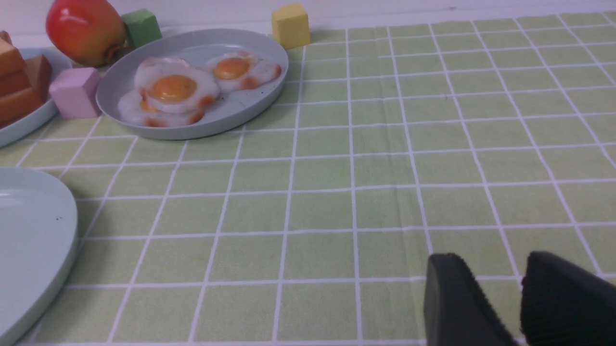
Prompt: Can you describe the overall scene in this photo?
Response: A pale surface with a grid of lines, like tiles, fills most of the view. Plates, a red fruit, small coloured blocks and what look like two fried eggs sit toward the left and back. Dark gripper fingers reach in at the bottom right.

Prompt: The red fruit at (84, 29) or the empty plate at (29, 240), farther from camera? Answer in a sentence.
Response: Between the red fruit at (84, 29) and the empty plate at (29, 240), the object deeper in the scene is the red fruit.

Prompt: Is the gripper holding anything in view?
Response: No, nothing visible.

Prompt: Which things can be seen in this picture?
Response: There are plates, what look like two fried eggs, a red fruit, brown pieces of food or blocks, pink, green and yellow blocks, and dark gripper fingers on a gridded surface.

